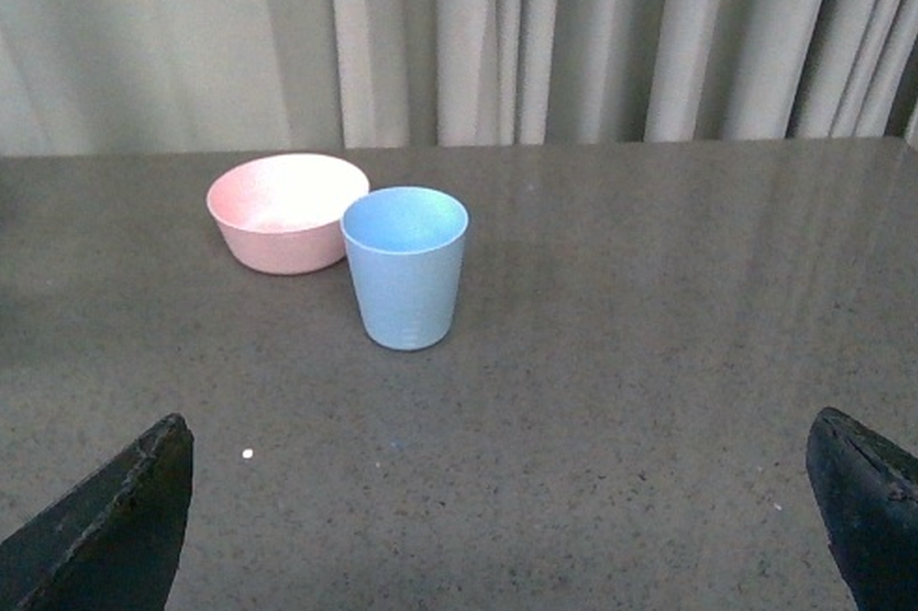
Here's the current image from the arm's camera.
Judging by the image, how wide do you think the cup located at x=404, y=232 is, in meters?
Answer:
Measured across, the cup located at x=404, y=232 comes to 0.067m.
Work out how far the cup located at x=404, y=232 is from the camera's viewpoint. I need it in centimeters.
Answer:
Seen from the camera, the cup located at x=404, y=232 lies at a depth of 48.9cm.
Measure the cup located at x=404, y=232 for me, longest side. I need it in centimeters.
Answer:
Based on the photo, the length of the cup located at x=404, y=232 is estimated at 10.4cm.
